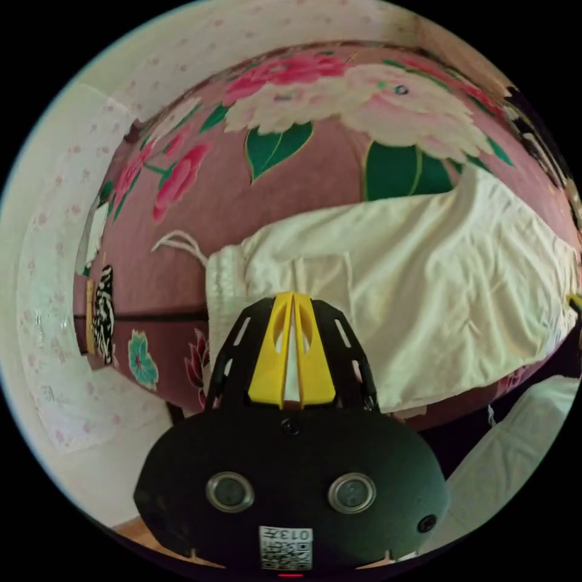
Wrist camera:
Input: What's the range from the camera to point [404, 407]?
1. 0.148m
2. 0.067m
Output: 1. 0.148m
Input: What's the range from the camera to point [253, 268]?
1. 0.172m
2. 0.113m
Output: 1. 0.172m
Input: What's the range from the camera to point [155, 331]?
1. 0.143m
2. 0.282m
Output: 2. 0.282m
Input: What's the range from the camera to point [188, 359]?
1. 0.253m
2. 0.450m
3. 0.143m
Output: 1. 0.253m
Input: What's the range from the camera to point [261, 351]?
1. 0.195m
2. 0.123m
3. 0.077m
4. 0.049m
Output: 3. 0.077m
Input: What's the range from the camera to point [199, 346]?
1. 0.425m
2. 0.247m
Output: 2. 0.247m
